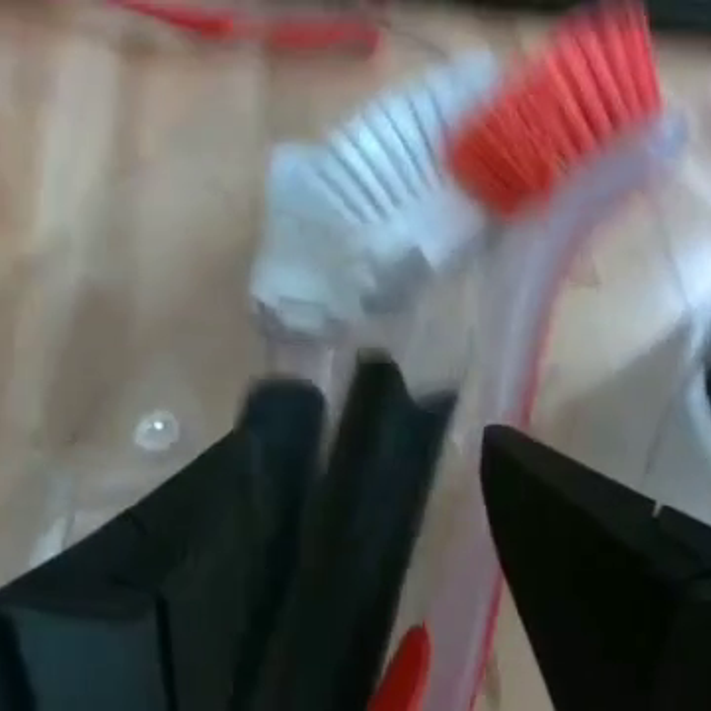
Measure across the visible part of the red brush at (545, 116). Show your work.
Physical size ≈ 6.2 cm
Edges: (459, 182), (651, 37)
Apparent size = √((651 − 459)² + (182 − 37)²) = 241 px
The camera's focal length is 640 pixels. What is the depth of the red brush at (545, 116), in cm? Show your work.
Depth = focal length × physical size / apparent size = 640 × 6.2 / 241 = 16.5 cm
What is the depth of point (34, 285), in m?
0.254
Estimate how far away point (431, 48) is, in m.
0.366
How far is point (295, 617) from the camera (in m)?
0.158
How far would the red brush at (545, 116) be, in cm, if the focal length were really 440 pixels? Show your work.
Depth = focal length × physical size / apparent size = 440 × 6.2 / 241 = 11.3 cm
